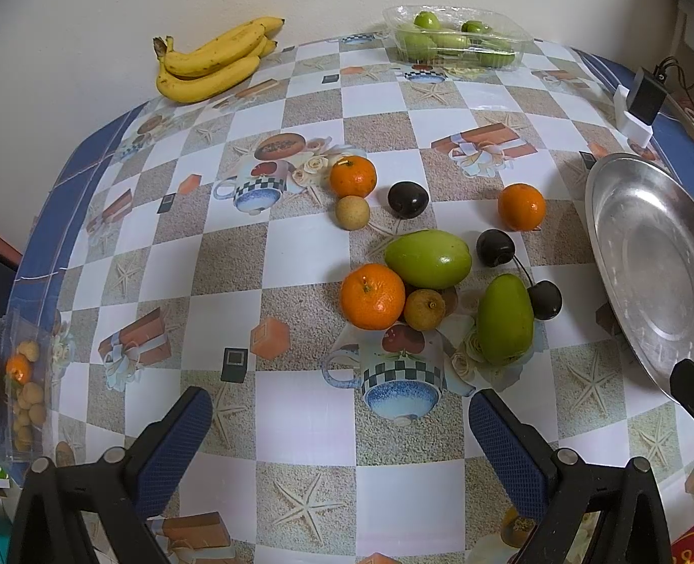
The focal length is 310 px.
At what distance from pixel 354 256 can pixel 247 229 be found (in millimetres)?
97

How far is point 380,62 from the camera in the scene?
334 mm

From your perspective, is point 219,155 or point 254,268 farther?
point 219,155

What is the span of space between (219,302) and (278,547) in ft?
0.608

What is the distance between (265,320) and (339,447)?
0.330ft

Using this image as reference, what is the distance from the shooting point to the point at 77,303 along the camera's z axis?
10.27 inches

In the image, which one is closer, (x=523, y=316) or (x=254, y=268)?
(x=523, y=316)

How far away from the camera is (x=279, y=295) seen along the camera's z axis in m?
0.220

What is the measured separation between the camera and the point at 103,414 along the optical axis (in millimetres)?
201

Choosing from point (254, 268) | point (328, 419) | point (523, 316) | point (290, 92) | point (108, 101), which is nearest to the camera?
point (523, 316)

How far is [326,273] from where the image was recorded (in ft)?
0.725

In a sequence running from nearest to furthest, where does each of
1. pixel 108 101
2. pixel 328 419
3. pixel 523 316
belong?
pixel 523 316 < pixel 328 419 < pixel 108 101

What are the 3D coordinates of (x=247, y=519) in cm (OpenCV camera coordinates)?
(-6.6, 15.8, 15.4)

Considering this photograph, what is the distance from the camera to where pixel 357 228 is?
22.3cm

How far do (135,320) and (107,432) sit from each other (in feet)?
0.364

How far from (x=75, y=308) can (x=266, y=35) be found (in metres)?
0.482

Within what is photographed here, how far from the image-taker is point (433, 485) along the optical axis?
151 mm

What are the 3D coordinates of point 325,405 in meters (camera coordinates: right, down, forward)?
(-0.013, 0.077, 0.182)

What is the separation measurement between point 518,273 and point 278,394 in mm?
186

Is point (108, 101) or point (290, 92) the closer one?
point (290, 92)

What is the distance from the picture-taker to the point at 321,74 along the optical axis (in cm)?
33.7

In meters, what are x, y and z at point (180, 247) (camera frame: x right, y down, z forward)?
(-0.154, -0.033, 0.257)

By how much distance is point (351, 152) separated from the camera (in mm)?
265
